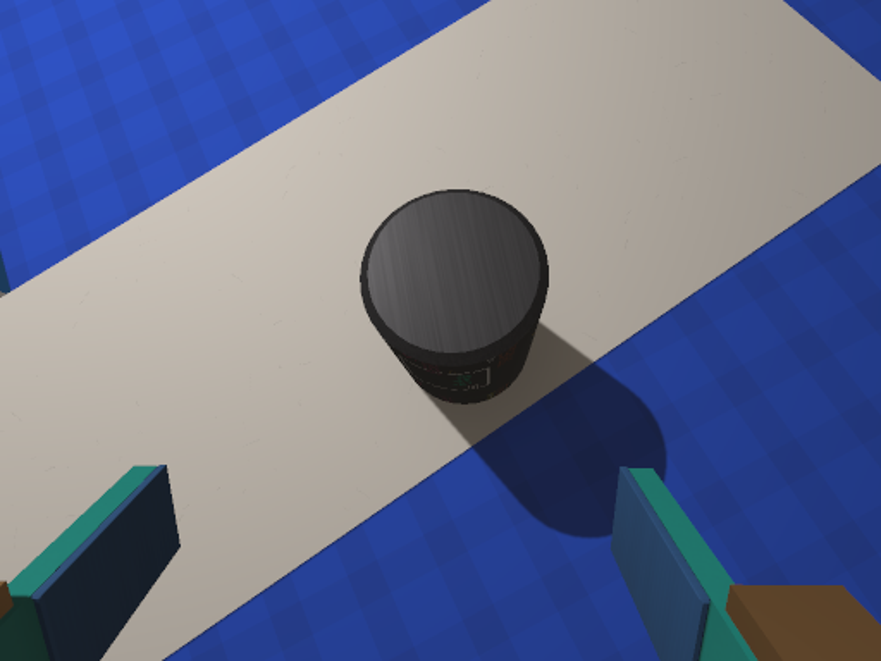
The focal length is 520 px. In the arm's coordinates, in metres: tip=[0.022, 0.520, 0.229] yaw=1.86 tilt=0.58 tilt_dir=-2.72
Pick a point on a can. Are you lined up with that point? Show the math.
Can: at (456, 291)
Where the gripper would land: (452, 489)
Offset right in the image ≈ 0.009 m
Offset up in the image ≈ 0.073 m
Image right, in the arm's axes = (cos(yaw), sin(yaw)) = (cos(1.86), sin(1.86)) = (-0.285, 0.958)
Image up, in the arm's axes = (-sin(yaw), cos(yaw)) = (-0.958, -0.285)
Move = offset right × image right + offset up × image up = 0.009 × (-0.285, 0.958) + 0.073 × (-0.958, -0.285) = (-0.072, -0.012) m
New position = tip + move = (0.022, 0.520) + (-0.072, -0.012) = (-0.050, 0.508) m
Distance to move = √((-0.072)² + (-0.012)²) = 0.073 m
Lined up (within 0.02 m)? 0.073 ≥ 0.02, so no
